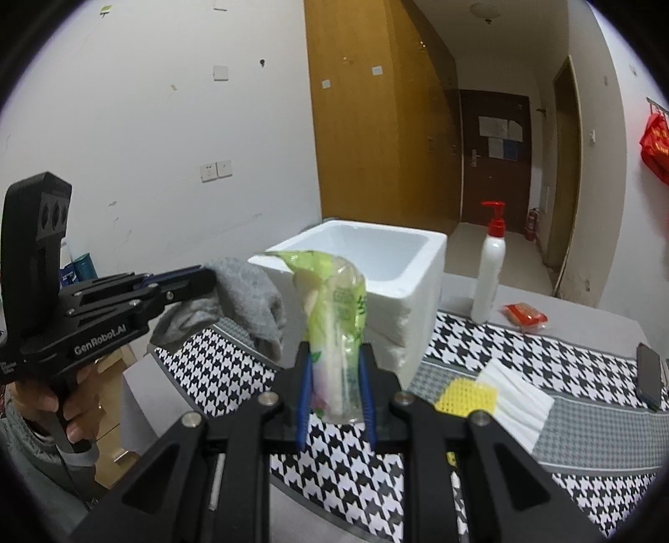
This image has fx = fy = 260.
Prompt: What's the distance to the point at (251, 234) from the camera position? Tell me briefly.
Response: Roughly 1.312 metres.

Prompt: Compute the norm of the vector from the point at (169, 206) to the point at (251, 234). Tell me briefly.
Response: That's roughly 0.498 metres.

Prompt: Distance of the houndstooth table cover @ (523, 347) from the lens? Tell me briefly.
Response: About 0.310 metres.

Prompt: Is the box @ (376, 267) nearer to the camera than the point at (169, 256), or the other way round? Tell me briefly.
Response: The box @ (376, 267) sits closer.

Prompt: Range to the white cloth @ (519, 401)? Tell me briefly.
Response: 0.223 metres from the camera.

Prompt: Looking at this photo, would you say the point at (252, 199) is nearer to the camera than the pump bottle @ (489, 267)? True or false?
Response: false

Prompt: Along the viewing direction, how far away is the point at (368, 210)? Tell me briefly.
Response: 1.535 metres or so.

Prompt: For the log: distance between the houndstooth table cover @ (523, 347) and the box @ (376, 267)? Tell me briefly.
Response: Just about 0.267 metres.

